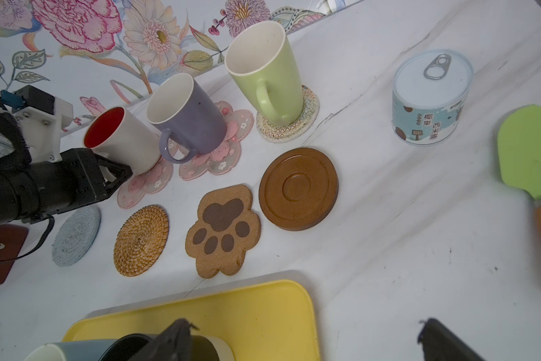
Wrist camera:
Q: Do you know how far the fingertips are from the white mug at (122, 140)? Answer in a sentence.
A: The distance from the fingertips to the white mug at (122, 140) is 16.4 inches.
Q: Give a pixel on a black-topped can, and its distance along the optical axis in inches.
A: The camera can't see the black-topped can from here.
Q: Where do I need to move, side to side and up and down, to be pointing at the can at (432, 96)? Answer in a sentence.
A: Centering the claw on the can at (432, 96) means moving it 5.2 inches to the right and 2.6 inches up.
